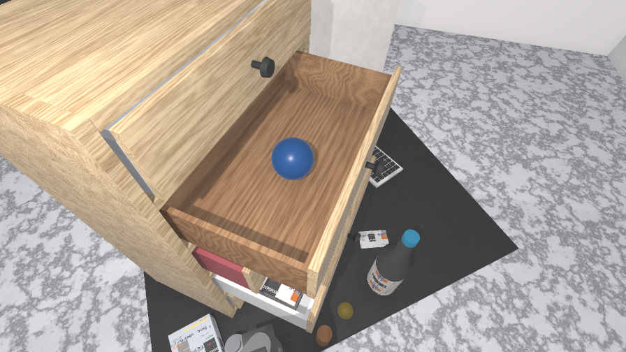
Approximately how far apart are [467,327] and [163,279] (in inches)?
52.46

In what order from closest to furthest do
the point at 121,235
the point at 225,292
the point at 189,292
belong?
the point at 121,235 < the point at 225,292 < the point at 189,292

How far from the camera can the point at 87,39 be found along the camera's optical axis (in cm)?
29.8

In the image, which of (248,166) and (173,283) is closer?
(248,166)

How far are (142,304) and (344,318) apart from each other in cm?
111.1

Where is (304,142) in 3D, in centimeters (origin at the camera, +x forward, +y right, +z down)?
(47.6, -1.4, -5.5)

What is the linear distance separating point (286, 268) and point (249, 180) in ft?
0.671

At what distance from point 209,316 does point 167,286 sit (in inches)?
6.86

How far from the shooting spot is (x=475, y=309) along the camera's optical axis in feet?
4.580

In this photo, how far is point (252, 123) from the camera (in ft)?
1.918

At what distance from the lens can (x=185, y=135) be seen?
1.061 feet

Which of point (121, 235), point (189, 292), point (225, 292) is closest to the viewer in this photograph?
point (121, 235)

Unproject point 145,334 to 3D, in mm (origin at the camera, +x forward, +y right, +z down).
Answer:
(1288, -737, 700)

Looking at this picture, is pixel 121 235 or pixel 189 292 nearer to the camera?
pixel 121 235

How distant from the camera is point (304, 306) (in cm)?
62.1

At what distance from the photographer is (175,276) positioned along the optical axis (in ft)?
1.913

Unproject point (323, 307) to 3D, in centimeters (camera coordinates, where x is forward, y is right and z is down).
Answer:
(75.7, 2.6, 34.1)

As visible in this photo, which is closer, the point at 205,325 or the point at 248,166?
the point at 248,166

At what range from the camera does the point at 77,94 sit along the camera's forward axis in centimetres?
24.5

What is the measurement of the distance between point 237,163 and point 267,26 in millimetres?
232

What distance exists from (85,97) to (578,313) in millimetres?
2000

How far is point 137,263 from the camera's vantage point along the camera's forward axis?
0.665 meters

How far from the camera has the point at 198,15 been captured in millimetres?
337
